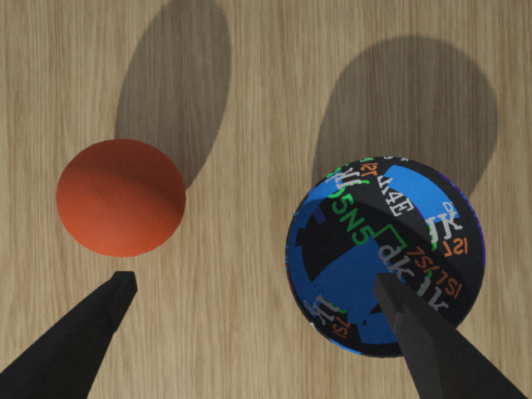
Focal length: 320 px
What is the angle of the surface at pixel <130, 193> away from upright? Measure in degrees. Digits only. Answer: 67
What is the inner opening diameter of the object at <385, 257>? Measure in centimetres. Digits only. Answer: 9.0
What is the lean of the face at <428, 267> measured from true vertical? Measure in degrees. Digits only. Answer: 43
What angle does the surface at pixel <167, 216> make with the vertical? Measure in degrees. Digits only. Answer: 26
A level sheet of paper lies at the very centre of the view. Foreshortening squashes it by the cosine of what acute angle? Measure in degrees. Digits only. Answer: 1
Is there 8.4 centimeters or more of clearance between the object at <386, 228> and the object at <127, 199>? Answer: no
